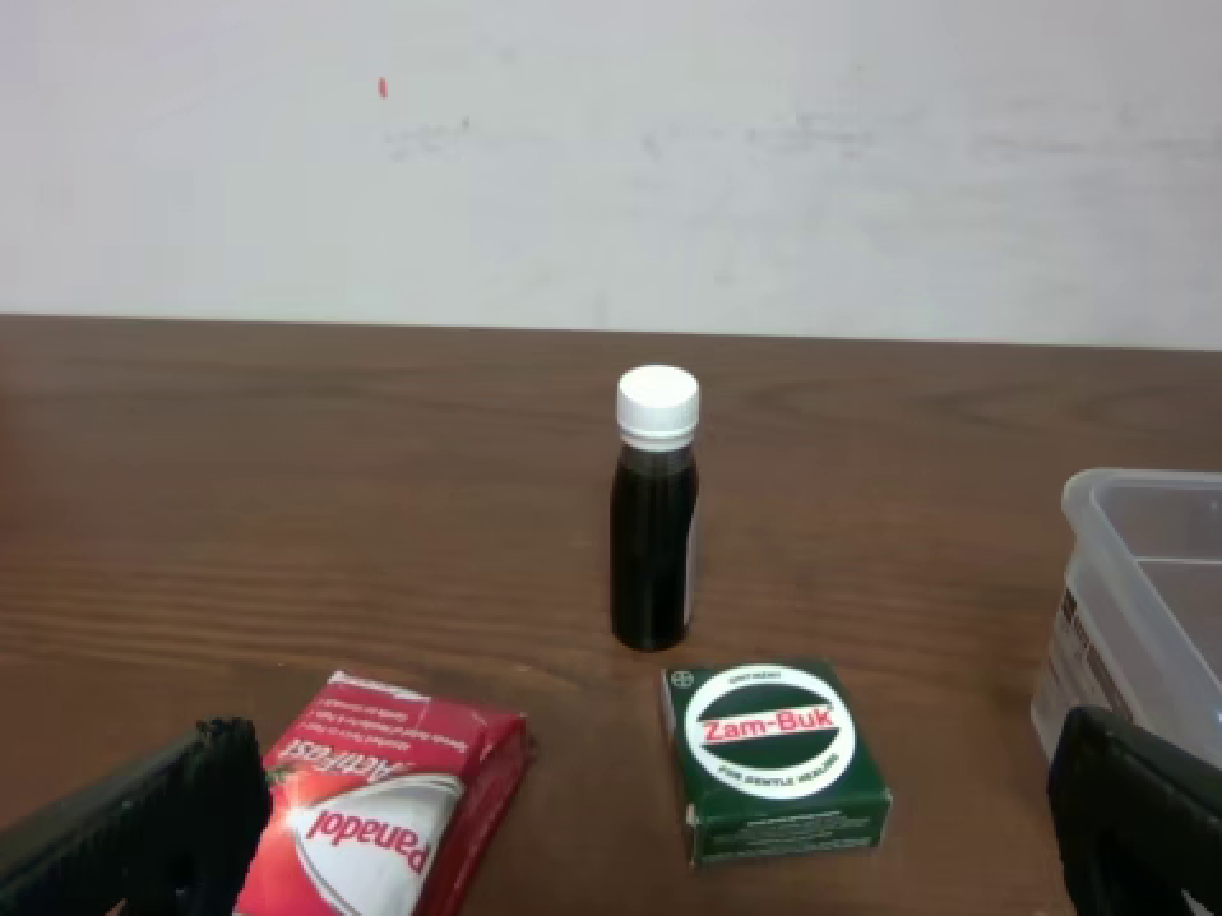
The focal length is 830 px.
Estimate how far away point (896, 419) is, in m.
0.514
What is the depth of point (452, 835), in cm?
24.1
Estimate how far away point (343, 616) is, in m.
0.360
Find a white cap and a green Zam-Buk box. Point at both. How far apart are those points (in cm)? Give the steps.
White cap: pixel (659, 394), depth ≈ 29.0 cm
Green Zam-Buk box: pixel (781, 787), depth ≈ 25.8 cm
Gap across the image ≈ 13.1 cm
Depth gap = 29.0 - 25.8 = 3.2 cm
Straight-line distance = √(gap across the image² + depth gap²) = √(13.1² + 3.2²) = 13.5 cm
